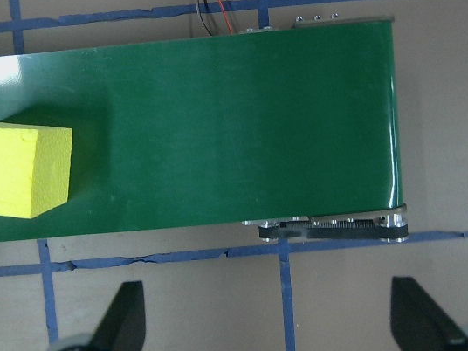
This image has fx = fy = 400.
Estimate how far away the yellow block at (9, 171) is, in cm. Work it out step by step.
Real size ≈ 6.2 cm
Edges: (6, 214), (13, 124)
Size in the image = √((13 - 6)² + (214 - 124)²) = 90 px
Distance from the camera = focal length × real size / size in the image = 400 × 6.2 / 90 = 27.6 cm
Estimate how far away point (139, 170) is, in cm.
32.0
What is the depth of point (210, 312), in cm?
41.4
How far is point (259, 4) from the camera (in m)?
0.397
